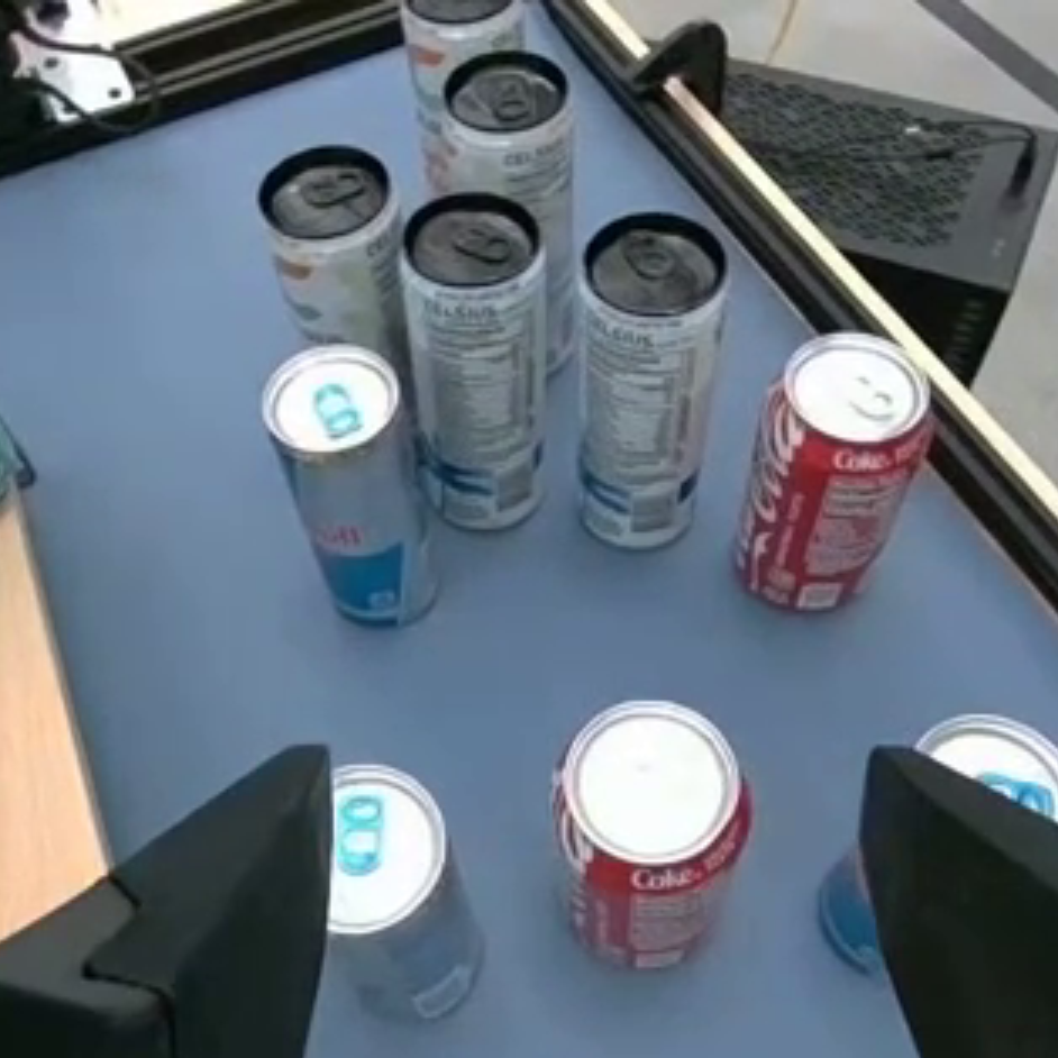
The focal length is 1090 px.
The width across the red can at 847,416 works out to 5.9 centimeters.
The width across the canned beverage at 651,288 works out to 5.0 centimeters.
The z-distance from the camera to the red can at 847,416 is 40.5 centimeters.
